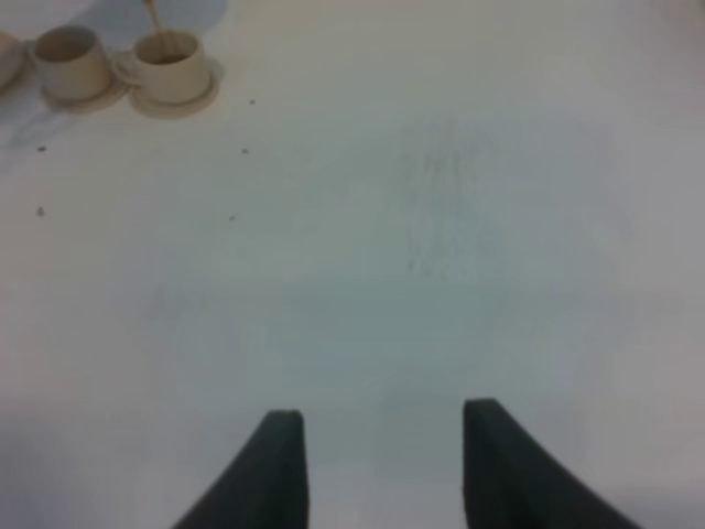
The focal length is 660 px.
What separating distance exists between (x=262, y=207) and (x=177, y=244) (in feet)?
0.199

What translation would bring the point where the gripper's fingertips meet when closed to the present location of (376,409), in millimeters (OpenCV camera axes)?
(9, 43, 229)

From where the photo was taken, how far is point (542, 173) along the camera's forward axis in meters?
0.457

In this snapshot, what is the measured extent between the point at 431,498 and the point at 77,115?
1.282 ft

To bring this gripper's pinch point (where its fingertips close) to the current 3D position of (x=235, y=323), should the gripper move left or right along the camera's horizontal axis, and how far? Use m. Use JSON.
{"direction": "left", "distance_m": 0.072}

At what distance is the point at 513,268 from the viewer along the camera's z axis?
1.329ft

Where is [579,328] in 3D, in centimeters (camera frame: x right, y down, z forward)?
(12.9, 3.4, 37.5)

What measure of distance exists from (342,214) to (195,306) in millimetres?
114

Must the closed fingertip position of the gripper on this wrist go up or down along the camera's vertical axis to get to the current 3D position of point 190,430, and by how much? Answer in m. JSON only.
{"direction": "down", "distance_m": 0.053}

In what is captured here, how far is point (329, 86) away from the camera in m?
0.529

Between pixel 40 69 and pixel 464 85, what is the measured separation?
0.321 m

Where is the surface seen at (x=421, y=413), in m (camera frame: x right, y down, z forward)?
(0.037, 0.075, 0.346)

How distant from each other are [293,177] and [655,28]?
0.343 meters

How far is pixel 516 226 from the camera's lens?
427 millimetres

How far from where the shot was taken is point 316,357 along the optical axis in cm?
37.0

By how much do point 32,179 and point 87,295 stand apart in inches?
4.79

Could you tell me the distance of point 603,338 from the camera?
0.370 m

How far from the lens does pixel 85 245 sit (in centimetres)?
43.1

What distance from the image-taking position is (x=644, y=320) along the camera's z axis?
14.82 inches

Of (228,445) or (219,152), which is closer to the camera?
(228,445)

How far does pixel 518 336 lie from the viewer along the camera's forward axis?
37.3 centimetres

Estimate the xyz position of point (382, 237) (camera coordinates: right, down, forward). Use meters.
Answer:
(0.021, -0.020, 0.427)

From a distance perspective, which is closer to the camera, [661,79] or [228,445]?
[228,445]

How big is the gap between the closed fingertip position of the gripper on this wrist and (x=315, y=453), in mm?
225
